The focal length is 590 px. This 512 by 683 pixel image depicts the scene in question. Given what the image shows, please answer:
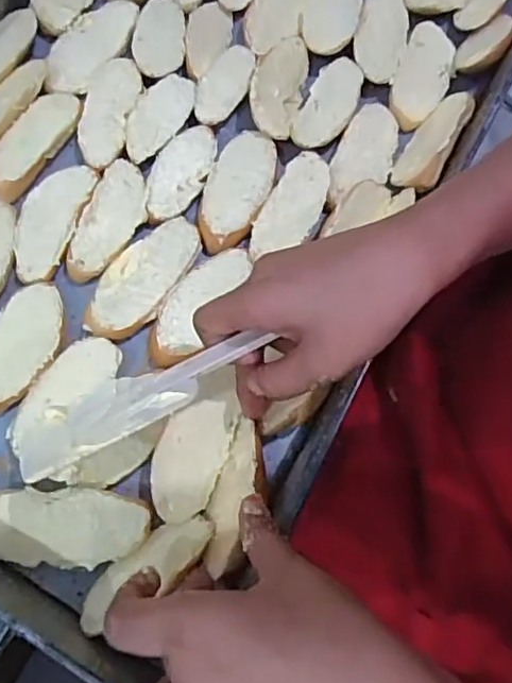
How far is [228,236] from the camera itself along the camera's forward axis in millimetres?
404

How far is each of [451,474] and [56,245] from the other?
28.6cm

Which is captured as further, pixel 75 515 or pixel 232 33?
pixel 232 33

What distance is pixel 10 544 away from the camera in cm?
33.2

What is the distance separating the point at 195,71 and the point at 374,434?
29.7cm

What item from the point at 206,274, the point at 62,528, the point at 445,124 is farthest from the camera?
the point at 445,124

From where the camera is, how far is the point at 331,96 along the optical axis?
0.44 metres

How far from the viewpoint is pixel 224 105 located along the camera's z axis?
16.93 inches

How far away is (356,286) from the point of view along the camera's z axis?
282mm

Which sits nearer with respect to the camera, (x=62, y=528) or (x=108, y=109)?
(x=62, y=528)

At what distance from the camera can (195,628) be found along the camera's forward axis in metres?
0.24

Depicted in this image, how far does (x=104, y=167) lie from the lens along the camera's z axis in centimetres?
40.8

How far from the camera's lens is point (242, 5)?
0.46 metres

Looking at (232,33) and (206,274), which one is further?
(232,33)

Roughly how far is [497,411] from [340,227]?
14.7cm

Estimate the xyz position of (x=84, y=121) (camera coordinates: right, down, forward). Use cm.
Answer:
(-12.9, -16.5, 41.2)

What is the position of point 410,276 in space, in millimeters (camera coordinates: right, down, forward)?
(67, -32, 283)

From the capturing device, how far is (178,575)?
32.9 cm

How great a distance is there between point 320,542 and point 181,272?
0.20 m

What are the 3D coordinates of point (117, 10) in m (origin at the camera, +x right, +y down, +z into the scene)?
(-0.112, -0.266, 0.438)

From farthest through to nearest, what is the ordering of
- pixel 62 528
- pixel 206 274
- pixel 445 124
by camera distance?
pixel 445 124, pixel 206 274, pixel 62 528

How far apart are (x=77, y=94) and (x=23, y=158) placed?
7.2 centimetres
